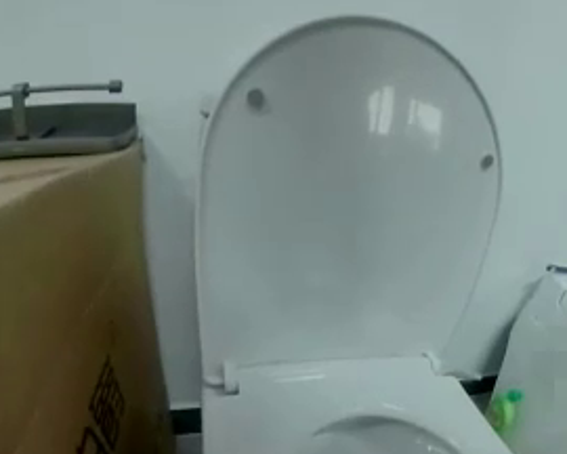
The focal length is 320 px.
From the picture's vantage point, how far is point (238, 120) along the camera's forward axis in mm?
302

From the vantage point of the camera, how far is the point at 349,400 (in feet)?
1.07

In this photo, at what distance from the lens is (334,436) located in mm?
374

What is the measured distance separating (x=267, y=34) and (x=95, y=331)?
1.490 feet

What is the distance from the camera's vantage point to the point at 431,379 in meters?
0.36

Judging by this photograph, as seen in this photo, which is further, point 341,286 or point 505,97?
point 505,97

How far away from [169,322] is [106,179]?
0.34 m

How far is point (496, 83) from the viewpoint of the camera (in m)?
0.55

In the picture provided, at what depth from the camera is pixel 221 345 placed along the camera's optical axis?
33.9 cm

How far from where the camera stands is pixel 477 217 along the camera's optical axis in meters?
0.37

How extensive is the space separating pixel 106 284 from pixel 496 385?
1.02 metres

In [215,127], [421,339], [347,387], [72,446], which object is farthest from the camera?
[421,339]

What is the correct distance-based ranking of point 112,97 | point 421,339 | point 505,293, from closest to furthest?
point 421,339 → point 112,97 → point 505,293

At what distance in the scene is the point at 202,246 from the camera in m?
0.31

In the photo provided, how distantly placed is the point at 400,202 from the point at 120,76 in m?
0.43

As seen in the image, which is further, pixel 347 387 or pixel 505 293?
pixel 505 293

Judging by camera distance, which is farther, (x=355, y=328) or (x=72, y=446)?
(x=355, y=328)

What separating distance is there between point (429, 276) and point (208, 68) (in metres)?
0.43

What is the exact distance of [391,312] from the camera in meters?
0.38

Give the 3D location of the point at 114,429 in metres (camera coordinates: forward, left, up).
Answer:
(0.288, 0.194, -0.201)

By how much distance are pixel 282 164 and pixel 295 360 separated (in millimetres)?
225

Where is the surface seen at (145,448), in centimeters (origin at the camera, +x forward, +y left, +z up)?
(37.3, 21.2, -29.3)

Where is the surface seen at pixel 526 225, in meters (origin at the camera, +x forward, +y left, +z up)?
(0.671, -0.599, 0.038)
